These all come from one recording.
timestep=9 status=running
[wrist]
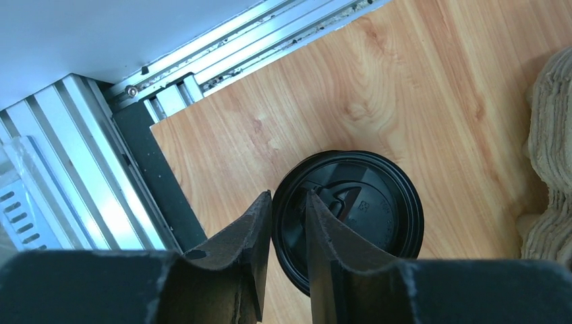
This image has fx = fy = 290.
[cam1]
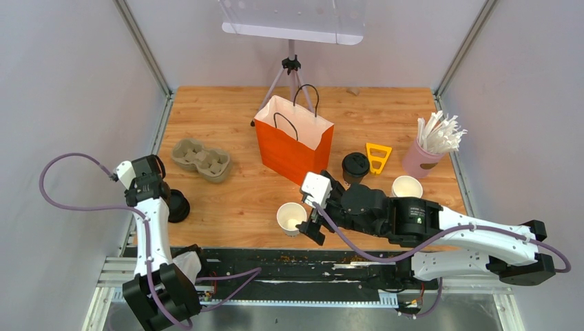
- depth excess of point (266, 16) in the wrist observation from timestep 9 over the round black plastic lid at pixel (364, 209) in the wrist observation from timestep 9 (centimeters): 10.8
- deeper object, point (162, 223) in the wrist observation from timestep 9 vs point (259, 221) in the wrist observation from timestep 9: point (162, 223) in the wrist observation from timestep 9
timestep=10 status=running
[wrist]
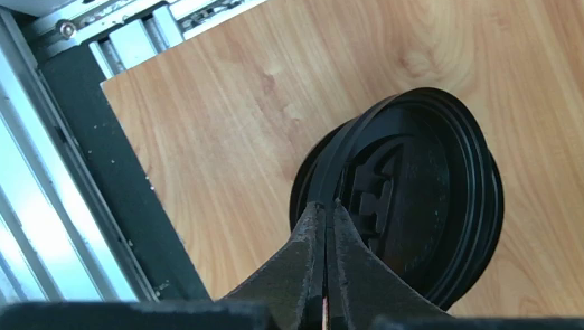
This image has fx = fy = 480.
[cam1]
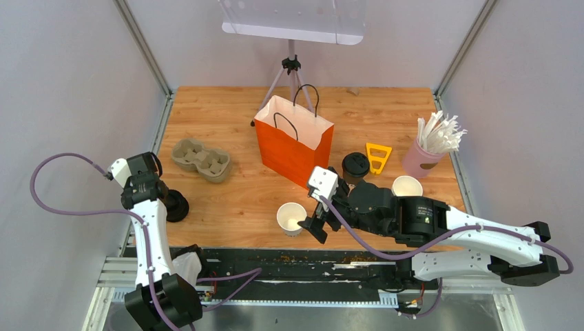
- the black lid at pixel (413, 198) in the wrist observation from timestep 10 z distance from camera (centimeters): 19.3
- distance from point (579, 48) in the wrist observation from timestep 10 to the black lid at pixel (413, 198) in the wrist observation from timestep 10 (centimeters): 15.2
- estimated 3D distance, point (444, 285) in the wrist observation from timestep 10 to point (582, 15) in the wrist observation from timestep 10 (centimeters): 17.9
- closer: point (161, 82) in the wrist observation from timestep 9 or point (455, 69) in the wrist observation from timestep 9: point (455, 69) in the wrist observation from timestep 9
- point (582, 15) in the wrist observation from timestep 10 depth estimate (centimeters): 25.5
